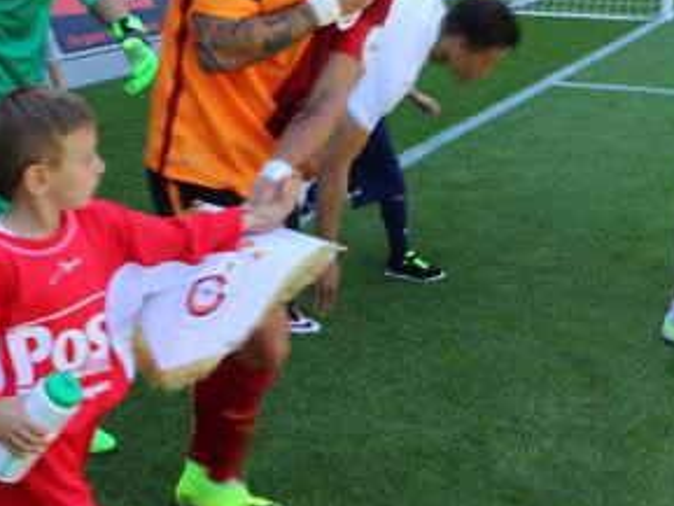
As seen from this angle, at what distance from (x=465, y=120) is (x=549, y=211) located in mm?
2548

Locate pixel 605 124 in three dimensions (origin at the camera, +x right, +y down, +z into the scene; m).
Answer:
(2.02, -0.98, 9.42)

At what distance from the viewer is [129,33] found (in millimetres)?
3697

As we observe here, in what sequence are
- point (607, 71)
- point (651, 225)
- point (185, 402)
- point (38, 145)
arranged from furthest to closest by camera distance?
1. point (607, 71)
2. point (651, 225)
3. point (185, 402)
4. point (38, 145)

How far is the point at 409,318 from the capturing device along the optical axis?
17.2 feet

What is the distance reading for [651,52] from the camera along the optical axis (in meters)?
13.2

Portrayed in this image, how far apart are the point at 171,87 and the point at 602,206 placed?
15.0 ft

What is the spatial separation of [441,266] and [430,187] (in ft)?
5.25

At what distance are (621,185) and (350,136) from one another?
4.83 metres

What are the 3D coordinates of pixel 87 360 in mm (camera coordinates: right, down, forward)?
(-536, 231, 2578)

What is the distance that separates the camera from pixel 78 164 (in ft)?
7.85

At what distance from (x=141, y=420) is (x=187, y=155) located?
1377mm

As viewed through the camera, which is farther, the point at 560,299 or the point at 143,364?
the point at 560,299

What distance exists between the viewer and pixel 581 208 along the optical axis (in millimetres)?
7107

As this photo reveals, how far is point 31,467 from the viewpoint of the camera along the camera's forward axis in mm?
2444

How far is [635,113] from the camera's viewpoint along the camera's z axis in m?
9.87

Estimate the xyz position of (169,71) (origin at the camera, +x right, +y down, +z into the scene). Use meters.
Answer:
(-0.43, -0.46, 3.05)

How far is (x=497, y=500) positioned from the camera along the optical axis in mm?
3721

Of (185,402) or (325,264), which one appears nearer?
(325,264)

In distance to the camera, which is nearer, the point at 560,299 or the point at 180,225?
the point at 180,225

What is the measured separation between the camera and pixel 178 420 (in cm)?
414

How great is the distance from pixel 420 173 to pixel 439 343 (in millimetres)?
2963

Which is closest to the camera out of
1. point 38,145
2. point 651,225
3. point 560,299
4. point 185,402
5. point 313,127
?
point 38,145
